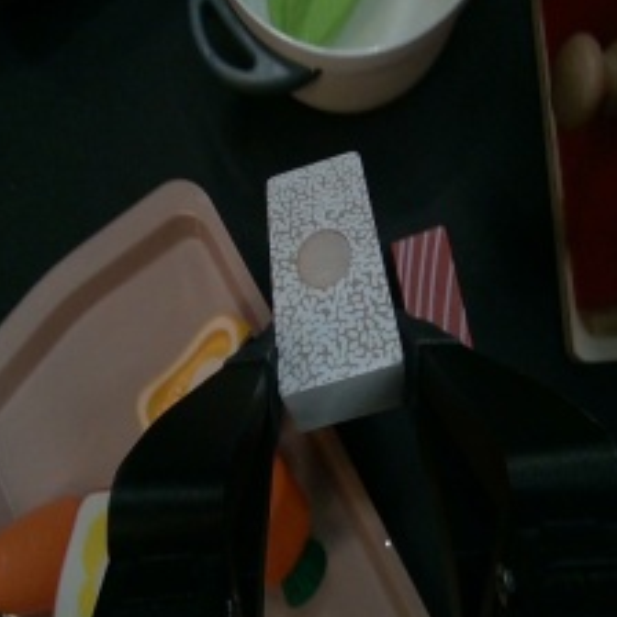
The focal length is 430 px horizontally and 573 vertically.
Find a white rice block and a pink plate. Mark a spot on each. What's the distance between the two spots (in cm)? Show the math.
White rice block: pixel (334, 296), depth ≈ 12.6 cm
Pink plate: pixel (122, 389), depth ≈ 20.0 cm
Offset in the image plane ≈ 10.2 cm
Depth offset = 20.0 − 12.6 = 7.4 cm
Total distance = √(offset in the image plane² + depth offset²) = √(10.2² + 7.4²) = 12.6 cm
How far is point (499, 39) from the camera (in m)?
0.21
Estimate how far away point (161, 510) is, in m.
0.07
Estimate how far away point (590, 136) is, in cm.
16.8
